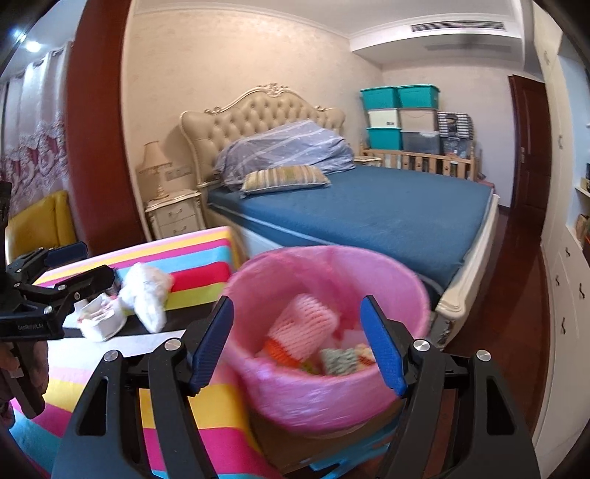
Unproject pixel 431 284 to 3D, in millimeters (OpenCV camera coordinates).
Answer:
(384, 117, 561)

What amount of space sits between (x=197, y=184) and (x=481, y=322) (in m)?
2.464

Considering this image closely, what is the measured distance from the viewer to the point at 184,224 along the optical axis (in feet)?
5.477

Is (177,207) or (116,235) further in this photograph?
(177,207)

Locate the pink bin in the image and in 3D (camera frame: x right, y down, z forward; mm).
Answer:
(332,369), at (44, 156, 250)

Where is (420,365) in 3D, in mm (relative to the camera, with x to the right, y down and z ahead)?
(43, 43, 63)

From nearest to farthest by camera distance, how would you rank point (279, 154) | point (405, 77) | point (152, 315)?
point (152, 315) < point (279, 154) < point (405, 77)

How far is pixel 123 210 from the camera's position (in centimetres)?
71.5

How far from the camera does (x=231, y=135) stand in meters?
1.935

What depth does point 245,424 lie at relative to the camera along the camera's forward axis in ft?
0.475

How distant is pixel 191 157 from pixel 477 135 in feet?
12.762

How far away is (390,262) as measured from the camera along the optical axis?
289 millimetres

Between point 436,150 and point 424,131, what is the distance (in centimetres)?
30.4

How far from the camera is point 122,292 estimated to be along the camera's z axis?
253mm

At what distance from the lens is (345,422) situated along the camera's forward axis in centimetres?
15.5

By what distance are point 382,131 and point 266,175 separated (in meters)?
2.456

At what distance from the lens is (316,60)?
2343 millimetres
